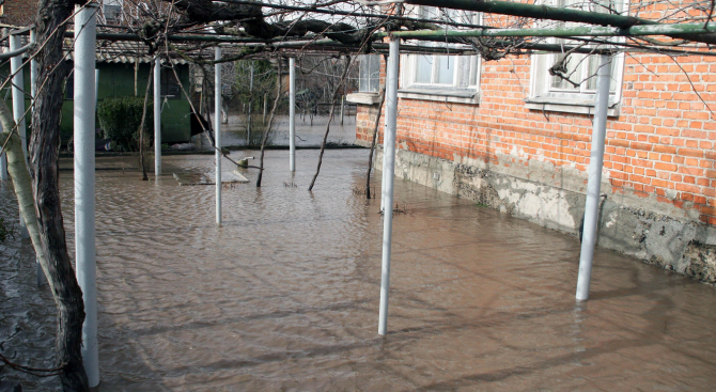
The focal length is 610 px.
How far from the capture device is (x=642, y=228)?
6.63 m

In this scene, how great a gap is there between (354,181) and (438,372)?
8.24 metres

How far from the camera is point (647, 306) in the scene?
530 centimetres

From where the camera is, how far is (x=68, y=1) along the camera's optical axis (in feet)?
10.0

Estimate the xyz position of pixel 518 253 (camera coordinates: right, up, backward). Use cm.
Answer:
(183, -66, -693)

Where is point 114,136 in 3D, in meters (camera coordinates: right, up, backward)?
(-6.19, 1.52, -15.52)

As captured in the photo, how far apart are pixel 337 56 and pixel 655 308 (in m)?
4.96

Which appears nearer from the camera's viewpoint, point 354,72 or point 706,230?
point 706,230

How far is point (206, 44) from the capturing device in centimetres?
663

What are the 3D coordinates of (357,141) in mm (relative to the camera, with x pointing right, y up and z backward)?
(-13, 1299, -14539)

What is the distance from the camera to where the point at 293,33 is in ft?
18.1

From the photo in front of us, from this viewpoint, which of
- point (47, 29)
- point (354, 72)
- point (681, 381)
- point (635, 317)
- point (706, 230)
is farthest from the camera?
point (354, 72)

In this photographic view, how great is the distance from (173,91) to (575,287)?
47.9 ft

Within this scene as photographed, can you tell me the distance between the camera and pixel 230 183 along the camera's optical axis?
1128 centimetres

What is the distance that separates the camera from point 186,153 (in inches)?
627

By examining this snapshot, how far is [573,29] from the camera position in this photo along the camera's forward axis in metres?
3.56

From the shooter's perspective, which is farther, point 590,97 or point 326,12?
point 590,97

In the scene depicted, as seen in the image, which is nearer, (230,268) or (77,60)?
(77,60)

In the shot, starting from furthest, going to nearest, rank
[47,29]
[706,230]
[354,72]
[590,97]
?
1. [354,72]
2. [590,97]
3. [706,230]
4. [47,29]

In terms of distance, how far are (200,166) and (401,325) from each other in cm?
981

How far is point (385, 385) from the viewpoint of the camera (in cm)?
379

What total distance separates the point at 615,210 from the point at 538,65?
253 cm

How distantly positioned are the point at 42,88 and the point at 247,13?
213cm
